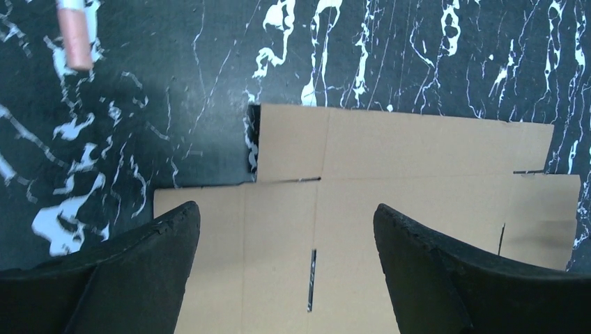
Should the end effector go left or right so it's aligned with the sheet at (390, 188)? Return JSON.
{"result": "right"}
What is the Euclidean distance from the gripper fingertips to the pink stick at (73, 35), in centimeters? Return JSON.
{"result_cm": 14.9}
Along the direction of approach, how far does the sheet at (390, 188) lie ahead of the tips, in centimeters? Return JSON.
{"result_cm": 8.3}
